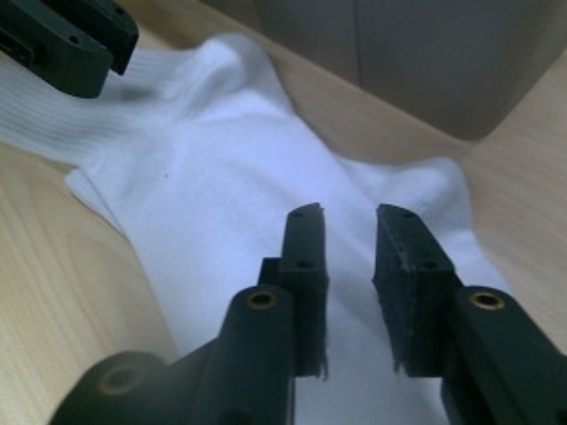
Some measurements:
From where the picture was taken, the sock at (230, 166) is about fifteen centimetres away.
Depth-wise, pixel (37, 238) exceeds pixel (529, 194) by three centimetres.
Along the camera's viewing axis, pixel (463, 352) is six centimetres out.
